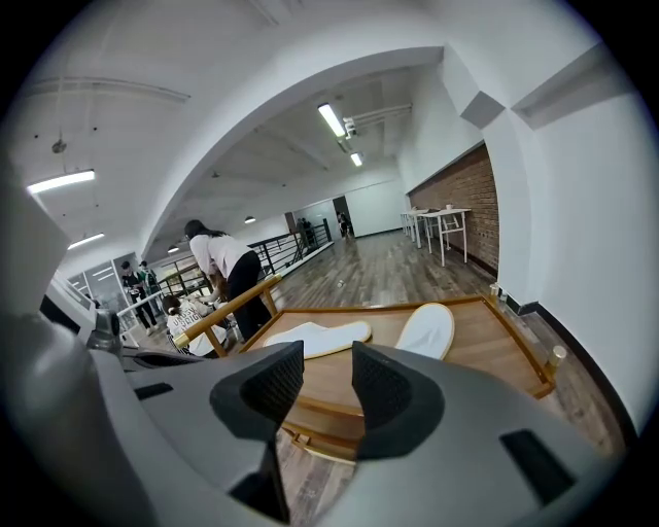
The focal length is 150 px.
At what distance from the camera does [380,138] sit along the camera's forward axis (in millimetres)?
3460

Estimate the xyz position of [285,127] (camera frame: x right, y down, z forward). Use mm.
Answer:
(-870, -2863, 2462)

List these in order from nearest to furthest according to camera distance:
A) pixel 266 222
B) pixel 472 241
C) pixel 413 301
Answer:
pixel 413 301 → pixel 472 241 → pixel 266 222

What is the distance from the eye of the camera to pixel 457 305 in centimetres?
32.7

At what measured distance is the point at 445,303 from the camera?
345mm

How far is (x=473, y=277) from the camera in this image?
144.2 cm

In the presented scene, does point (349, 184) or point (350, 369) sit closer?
point (350, 369)

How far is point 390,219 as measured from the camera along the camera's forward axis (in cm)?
502.7

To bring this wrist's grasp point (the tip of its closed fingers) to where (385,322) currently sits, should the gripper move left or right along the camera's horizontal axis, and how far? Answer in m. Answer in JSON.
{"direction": "right", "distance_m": 0.149}

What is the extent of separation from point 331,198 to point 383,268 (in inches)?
144.16

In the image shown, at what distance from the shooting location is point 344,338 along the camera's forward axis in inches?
13.29

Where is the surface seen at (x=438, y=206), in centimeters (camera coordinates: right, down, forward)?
(225.4, -127.5, 270.5)

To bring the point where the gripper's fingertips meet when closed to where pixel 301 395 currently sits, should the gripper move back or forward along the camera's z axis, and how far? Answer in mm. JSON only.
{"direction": "forward", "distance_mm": 116}

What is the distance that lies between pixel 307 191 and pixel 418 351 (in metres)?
5.896

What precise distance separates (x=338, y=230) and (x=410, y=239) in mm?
2268

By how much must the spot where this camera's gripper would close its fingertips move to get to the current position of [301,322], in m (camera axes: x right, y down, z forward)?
(-0.078, 0.116, 0.359)

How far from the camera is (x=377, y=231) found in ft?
17.081

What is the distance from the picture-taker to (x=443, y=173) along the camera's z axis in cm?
203.7

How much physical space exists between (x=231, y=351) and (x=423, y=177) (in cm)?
435.7

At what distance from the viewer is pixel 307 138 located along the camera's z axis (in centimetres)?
307.9

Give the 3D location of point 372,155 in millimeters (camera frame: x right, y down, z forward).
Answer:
(1473, -3805, 4512)

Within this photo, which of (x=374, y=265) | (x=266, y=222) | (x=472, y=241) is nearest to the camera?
(x=472, y=241)

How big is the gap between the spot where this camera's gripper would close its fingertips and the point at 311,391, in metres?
0.207

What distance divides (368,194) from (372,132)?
207.4 cm

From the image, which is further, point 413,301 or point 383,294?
point 383,294

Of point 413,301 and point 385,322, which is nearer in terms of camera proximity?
point 385,322

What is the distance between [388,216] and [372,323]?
17.646ft
